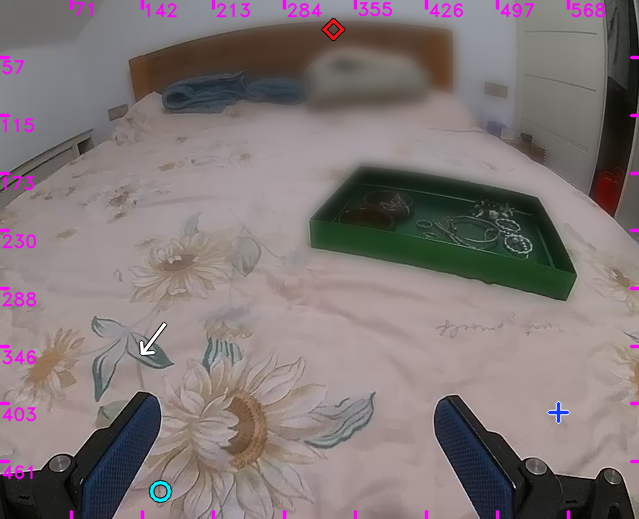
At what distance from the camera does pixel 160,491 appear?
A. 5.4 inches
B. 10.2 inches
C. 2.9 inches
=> A. 5.4 inches
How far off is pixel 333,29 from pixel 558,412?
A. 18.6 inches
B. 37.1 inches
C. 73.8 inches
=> C. 73.8 inches
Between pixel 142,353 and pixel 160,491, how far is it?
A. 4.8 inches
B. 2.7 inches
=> A. 4.8 inches
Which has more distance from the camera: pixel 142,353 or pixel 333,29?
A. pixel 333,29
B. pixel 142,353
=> A. pixel 333,29
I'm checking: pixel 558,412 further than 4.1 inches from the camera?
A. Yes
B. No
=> A. Yes
